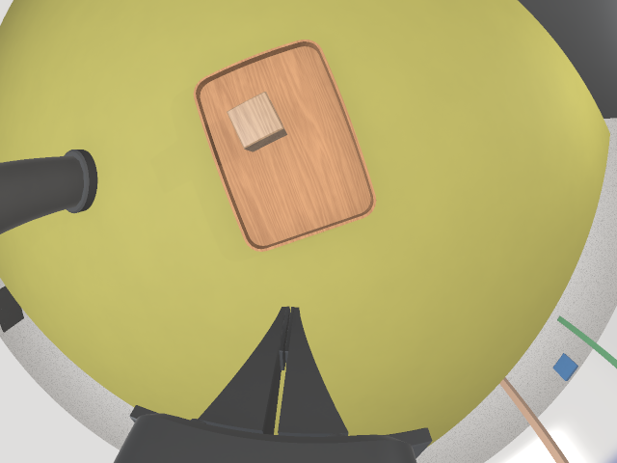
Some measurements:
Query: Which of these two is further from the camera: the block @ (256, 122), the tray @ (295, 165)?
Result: The tray lies farther out.
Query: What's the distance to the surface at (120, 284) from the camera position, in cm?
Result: The camera is 27.1cm from the surface at (120, 284).
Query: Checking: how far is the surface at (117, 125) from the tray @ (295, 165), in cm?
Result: My estimate is 23.9cm.
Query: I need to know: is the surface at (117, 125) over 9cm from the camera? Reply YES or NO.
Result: YES.
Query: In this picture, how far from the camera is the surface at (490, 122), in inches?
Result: Looks like 8.7in.
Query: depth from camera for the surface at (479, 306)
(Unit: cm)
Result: Maybe 28.2cm.
